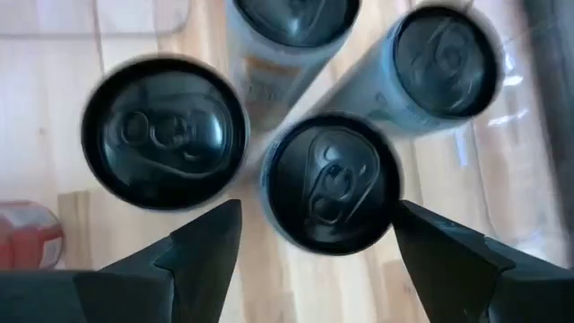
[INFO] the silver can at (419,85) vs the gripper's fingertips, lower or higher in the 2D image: higher
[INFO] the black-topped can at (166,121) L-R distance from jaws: left by 5 centimetres
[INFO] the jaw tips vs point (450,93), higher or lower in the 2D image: lower
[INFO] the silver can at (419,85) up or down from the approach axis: up
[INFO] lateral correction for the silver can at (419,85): right
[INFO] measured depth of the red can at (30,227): 19 centimetres
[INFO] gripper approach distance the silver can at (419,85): 3 centimetres
